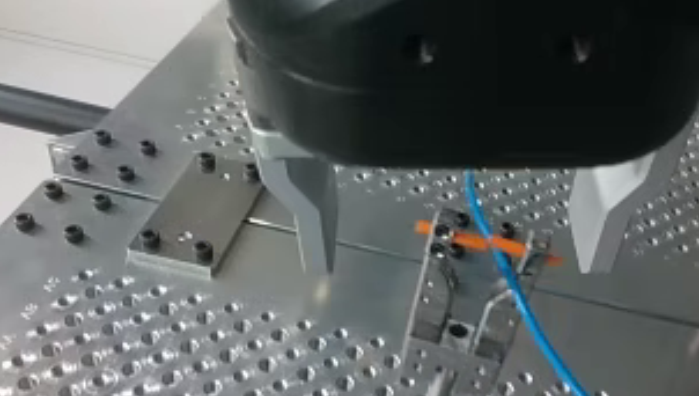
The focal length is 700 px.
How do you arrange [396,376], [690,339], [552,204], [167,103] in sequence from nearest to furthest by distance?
[396,376] → [690,339] → [552,204] → [167,103]

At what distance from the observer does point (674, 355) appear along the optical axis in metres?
0.38

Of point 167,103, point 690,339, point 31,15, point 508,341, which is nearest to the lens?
point 508,341

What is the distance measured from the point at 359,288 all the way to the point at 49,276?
0.541ft

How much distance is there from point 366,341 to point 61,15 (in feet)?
5.57

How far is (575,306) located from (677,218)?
132mm

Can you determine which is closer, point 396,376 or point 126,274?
point 396,376

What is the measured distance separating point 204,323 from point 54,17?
1673 millimetres

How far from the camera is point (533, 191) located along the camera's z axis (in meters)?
0.49

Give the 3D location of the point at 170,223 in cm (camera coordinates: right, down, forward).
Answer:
(-10.4, 1.5, 41.9)

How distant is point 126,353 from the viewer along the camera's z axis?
0.35m

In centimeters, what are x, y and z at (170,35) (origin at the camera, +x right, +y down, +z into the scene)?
(-43.2, -39.1, 176.3)

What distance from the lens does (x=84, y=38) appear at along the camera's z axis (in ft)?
6.04

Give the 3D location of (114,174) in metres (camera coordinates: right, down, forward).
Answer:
(-0.147, -0.014, 0.456)

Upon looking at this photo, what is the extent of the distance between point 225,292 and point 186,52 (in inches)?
10.60

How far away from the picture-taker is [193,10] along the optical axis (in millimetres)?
1702

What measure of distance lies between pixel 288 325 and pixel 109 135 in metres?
0.20

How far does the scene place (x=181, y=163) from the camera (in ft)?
1.55

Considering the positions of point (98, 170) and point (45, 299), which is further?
point (98, 170)

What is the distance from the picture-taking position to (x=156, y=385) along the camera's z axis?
1.110 ft

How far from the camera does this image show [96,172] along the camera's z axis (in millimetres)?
456

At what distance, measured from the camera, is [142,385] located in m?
0.34

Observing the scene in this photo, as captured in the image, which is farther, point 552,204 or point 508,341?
point 552,204
